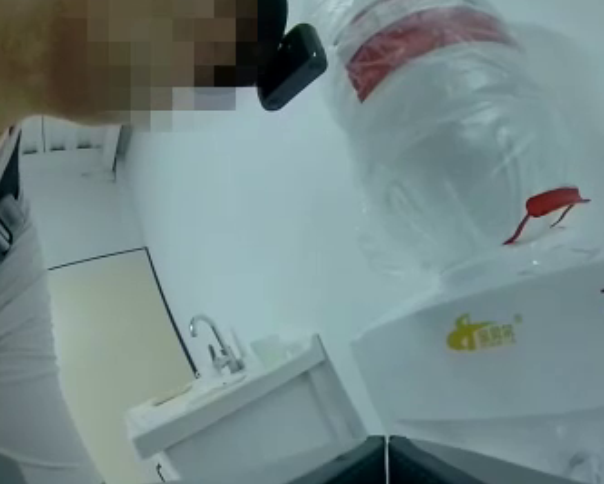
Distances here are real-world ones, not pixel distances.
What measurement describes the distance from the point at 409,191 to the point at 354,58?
6.24 inches

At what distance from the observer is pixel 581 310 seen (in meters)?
0.109

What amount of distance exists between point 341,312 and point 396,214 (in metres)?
0.441

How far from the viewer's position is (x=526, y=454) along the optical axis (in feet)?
0.449

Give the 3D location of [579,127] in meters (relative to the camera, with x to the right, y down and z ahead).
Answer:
(0.384, -0.199, 0.270)

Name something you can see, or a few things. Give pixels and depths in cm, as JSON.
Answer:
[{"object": "large bottle", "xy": [456, 111], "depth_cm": 20.8}]

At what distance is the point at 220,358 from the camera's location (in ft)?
3.449

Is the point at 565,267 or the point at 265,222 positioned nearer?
the point at 565,267

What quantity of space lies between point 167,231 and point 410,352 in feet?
5.429

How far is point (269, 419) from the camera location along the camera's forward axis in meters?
0.594

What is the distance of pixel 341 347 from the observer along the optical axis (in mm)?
683

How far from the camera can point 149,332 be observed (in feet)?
5.561

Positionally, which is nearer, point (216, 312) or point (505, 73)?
point (505, 73)

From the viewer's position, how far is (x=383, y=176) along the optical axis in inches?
10.97

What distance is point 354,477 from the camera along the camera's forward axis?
0.069m

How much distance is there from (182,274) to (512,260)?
1.573 m

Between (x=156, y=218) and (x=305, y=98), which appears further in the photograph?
(x=156, y=218)

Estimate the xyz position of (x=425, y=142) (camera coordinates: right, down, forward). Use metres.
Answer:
(0.106, -0.095, 0.231)
